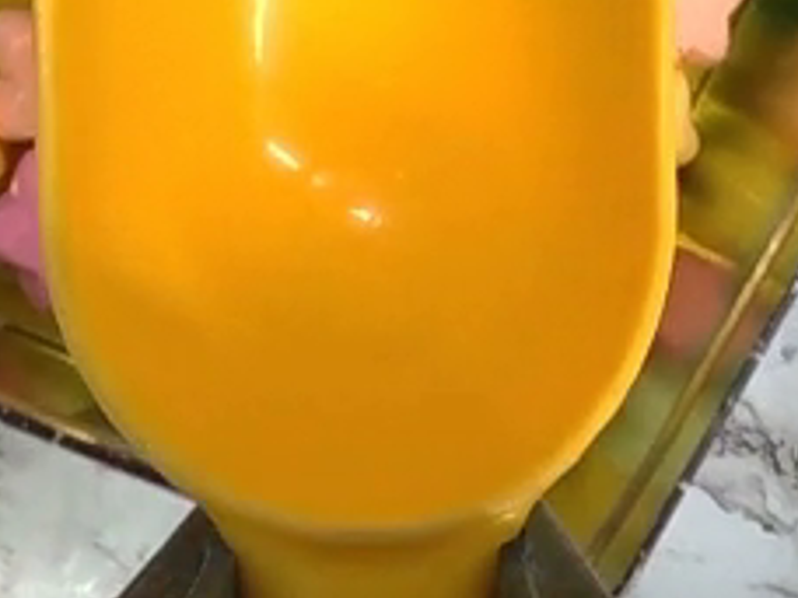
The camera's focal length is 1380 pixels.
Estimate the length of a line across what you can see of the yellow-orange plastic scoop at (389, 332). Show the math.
Real size ~ 5.3 cm
Endpoints: (68, 332), (649, 332)
Apparent size = 649 - 68 = 581 px
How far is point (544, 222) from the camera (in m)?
0.138
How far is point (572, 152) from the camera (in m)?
0.138
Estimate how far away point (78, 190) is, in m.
0.128
